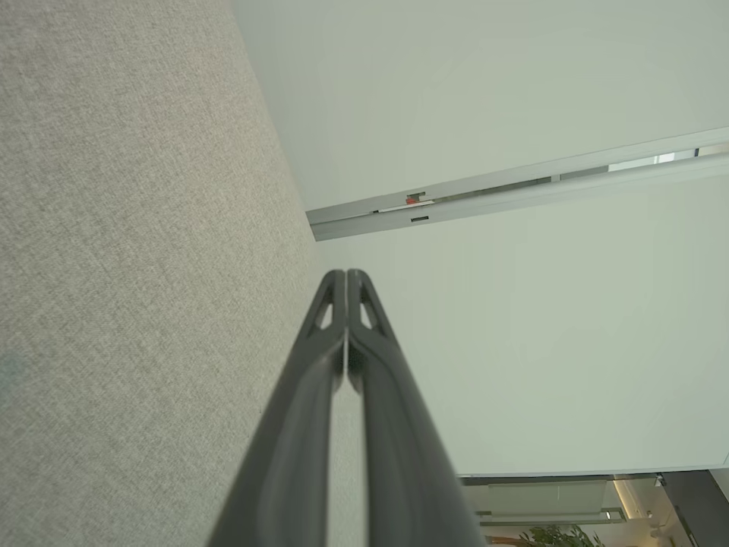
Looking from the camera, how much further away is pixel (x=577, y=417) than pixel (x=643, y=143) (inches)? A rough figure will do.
Approximately 15 inches
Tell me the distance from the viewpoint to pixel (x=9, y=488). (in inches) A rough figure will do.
Approximately 5 inches
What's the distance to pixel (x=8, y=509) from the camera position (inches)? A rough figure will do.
Approximately 5 inches
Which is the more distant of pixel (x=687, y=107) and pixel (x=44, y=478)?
Pixel (x=687, y=107)
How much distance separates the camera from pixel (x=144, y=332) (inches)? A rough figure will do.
Approximately 7 inches
